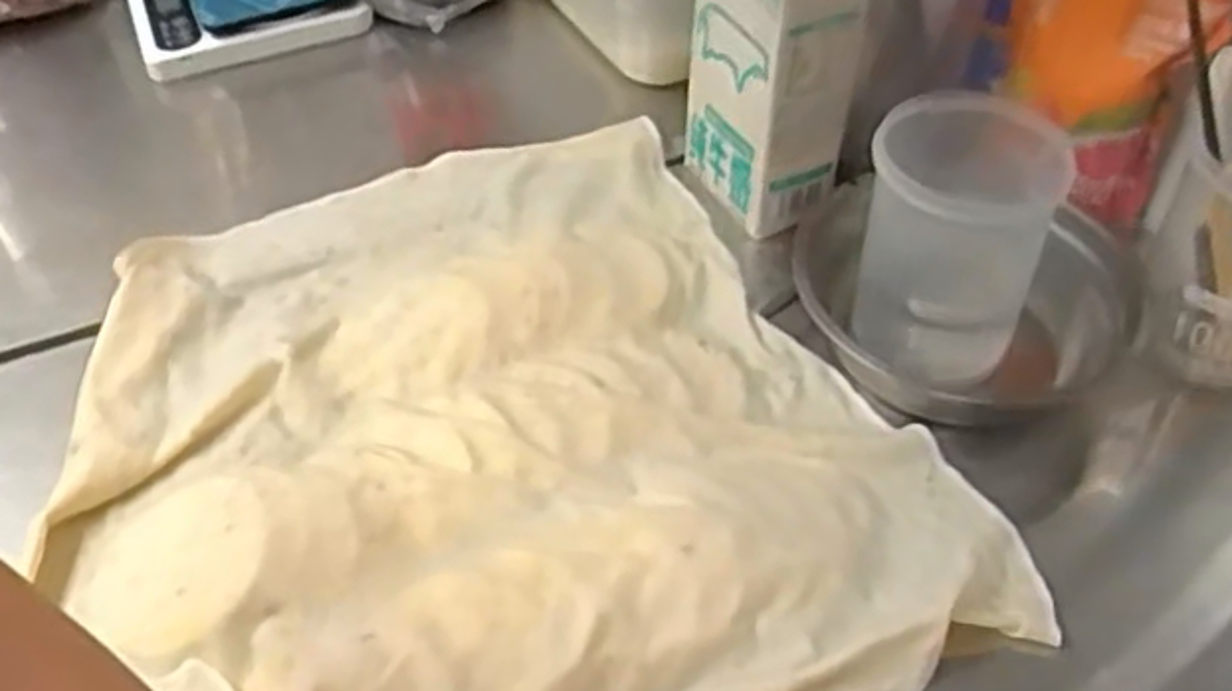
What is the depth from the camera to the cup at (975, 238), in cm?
62.0
